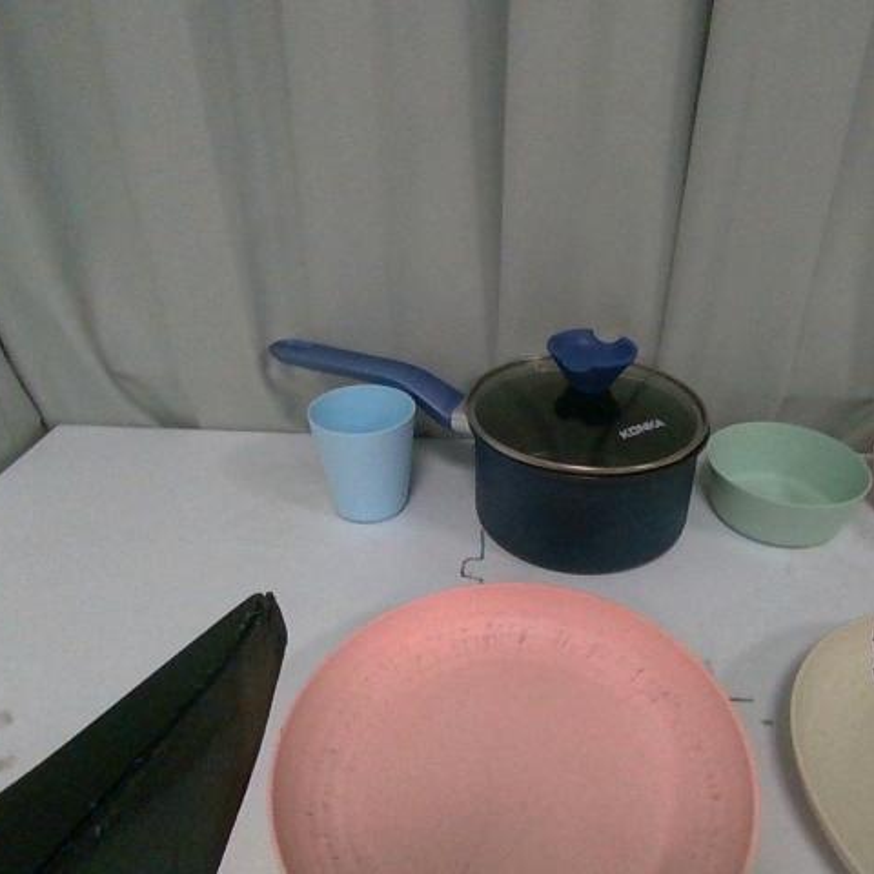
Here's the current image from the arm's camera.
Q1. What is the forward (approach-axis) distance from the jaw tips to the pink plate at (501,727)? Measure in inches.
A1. Something like 7.2 inches.

